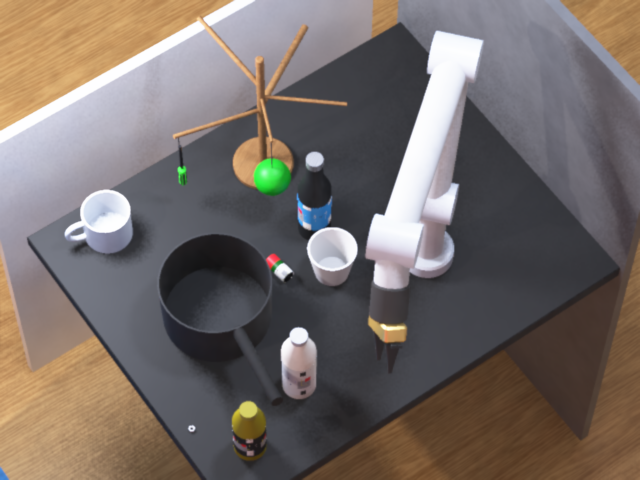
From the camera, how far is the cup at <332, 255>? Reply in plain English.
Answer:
That's 3.87 meters.
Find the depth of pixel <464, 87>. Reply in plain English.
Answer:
About 3.54 meters.
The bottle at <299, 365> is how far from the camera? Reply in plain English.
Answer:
Close to 3.63 meters.
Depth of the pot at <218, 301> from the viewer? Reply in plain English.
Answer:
The pot at <218, 301> sits about 3.83 meters away.
